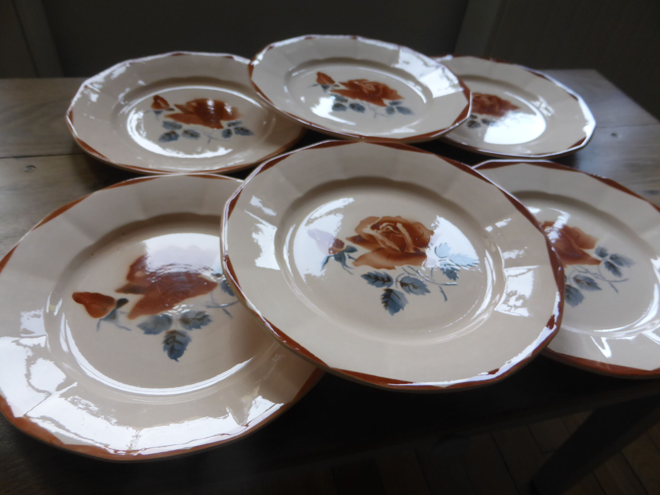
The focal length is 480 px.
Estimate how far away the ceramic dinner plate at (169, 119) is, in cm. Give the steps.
Edges: (68, 126), (302, 128)
Real size: about 24.5 cm
Apparent size = sqrt((302 - 68)^2 + (128 - 126)^2) = 234 px
Depth = focal length * real size / apparent size = 480 * 24.5 / 234 = 50.3 cm
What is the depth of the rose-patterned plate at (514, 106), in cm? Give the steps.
Edges: (434, 58), (588, 140)
Real size: about 20.9 cm
Apparent size = sqrt((588 - 434)^2 + (140 - 58)^2) = 174 px
Depth = focal length * real size / apparent size = 480 * 20.9 / 174 = 57.7 cm
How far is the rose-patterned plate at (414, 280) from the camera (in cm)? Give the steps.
Edges: (223, 264), (562, 266)
Real size: about 24.4 cm
Apparent size = sqrt((562 - 223)^2 + (266 - 264)^2) = 339 px
Depth = focal length * real size / apparent size = 480 * 24.4 / 339 = 34.5 cm
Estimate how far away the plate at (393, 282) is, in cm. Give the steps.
Edges: (223, 265), (562, 267)
Real size: about 24.4 cm
Apparent size = sqrt((562 - 223)^2 + (267 - 265)^2) = 339 px
Depth = focal length * real size / apparent size = 480 * 24.4 / 339 = 34.5 cm
